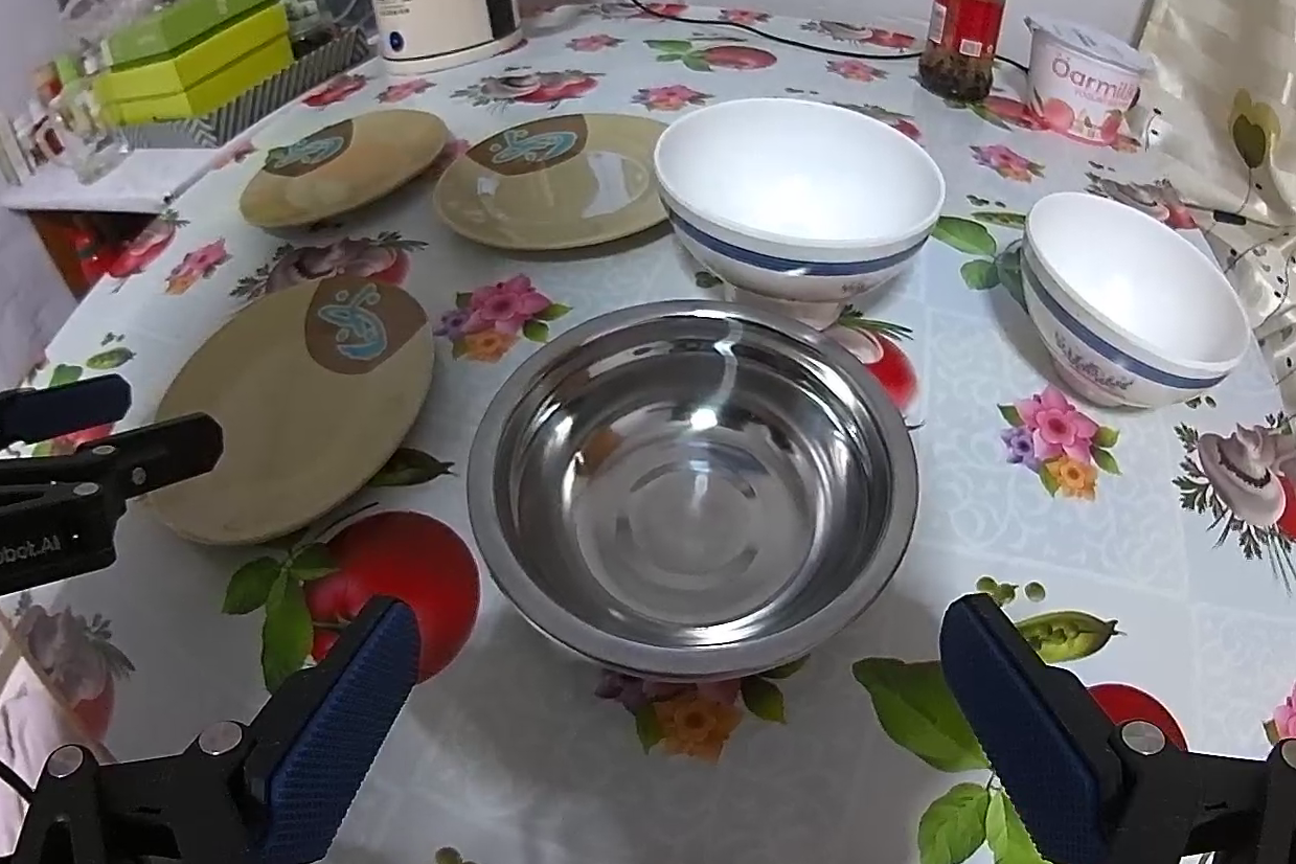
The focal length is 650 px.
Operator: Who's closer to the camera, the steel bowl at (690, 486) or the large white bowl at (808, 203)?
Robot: the steel bowl
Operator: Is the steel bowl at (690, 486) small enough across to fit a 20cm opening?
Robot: yep
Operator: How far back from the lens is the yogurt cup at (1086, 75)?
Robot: 37.8cm
